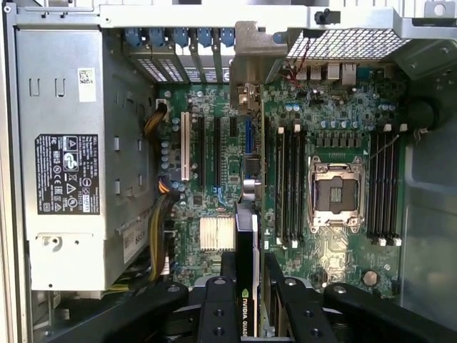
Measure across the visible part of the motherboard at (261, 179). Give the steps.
Physical size ≈ 31.7 cm
Edge pixels: (159, 177), (403, 183)
Apparent size = √((403 − 159)² + (183 − 177)²) = 244 px
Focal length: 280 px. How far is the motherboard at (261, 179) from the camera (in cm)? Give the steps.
Depth = focal length × physical size ÷ apparent size = 280 × 31.7 ÷ 244 = 36.4 cm
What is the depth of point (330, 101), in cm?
36.1
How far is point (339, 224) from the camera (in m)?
0.372
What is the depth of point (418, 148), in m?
0.349
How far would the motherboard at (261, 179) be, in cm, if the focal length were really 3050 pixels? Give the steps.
Depth = focal length × physical size ÷ apparent size = 3050 × 31.7 ÷ 244 = 396.2 cm
